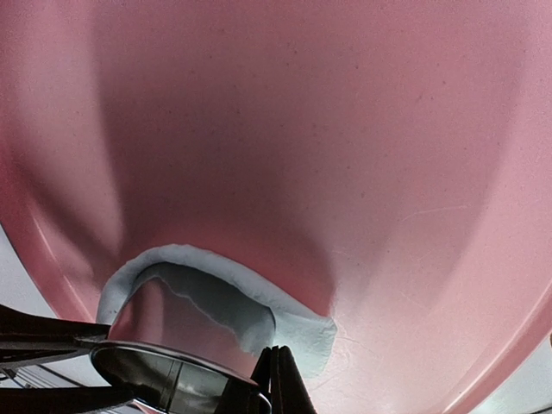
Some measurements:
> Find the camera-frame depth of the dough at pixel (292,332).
9.6 cm
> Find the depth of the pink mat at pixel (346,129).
5.7 cm
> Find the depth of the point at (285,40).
4.9 cm
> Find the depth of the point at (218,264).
8.4 cm
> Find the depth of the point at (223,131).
6.1 cm
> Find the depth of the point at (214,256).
8.2 cm
